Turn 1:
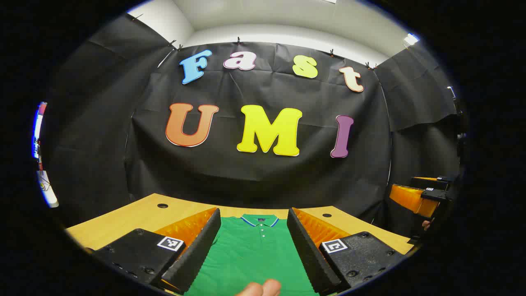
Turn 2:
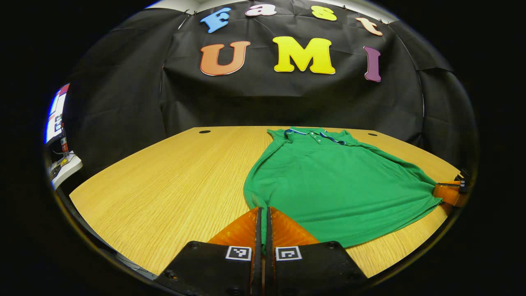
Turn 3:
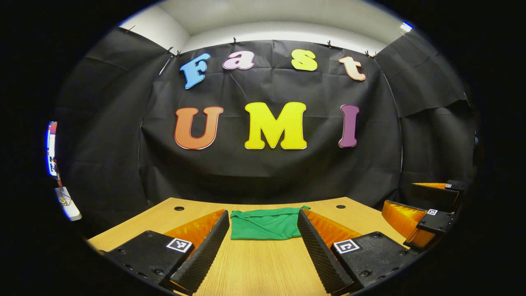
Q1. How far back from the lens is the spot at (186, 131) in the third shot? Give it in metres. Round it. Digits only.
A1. 0.66

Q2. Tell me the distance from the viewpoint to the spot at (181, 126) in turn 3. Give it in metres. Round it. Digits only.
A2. 0.66

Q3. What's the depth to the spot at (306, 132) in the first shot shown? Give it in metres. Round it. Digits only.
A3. 0.68

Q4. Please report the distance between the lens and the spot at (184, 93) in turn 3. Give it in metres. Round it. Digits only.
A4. 0.67

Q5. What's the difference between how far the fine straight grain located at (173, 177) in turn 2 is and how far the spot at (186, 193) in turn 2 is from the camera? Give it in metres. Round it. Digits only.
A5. 0.04

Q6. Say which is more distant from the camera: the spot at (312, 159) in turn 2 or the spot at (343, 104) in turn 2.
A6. spot at (343, 104) in turn 2

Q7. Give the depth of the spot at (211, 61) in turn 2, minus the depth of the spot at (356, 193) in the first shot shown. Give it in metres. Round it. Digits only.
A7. -0.10

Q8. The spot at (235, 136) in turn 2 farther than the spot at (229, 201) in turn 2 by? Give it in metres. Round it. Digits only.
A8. 0.30

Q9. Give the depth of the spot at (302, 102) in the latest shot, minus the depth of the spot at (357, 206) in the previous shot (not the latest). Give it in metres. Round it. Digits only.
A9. 0.53

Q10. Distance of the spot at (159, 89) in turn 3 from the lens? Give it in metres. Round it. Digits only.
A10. 0.64

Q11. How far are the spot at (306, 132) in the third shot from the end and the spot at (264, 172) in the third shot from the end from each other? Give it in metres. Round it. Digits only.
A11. 0.33

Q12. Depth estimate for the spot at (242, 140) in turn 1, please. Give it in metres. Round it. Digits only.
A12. 0.66

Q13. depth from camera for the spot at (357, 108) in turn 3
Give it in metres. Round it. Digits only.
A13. 0.65

